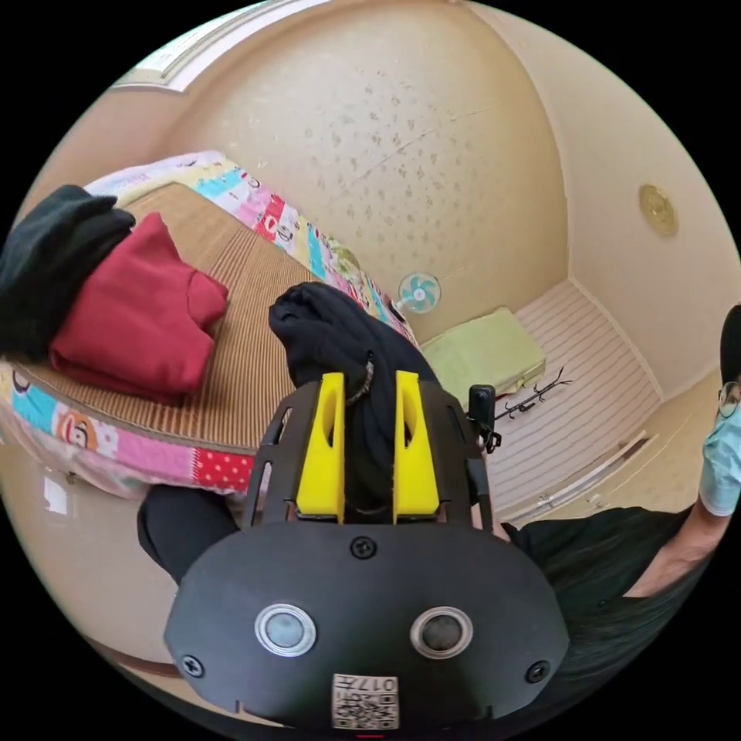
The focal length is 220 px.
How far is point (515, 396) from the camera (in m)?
2.464
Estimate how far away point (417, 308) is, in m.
1.884
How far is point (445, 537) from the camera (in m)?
0.048
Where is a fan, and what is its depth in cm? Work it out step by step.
Pixel: (421, 292)
Opposite edges: (399, 290), (441, 295)
Span in pixels = √((441 - 399)² + (295 - 290)²) = 42 px
Physical span ≈ 37.2 cm
Distance = focal length × physical span / span in pixels = 220 × 37.2 / 42 = 194.9 cm
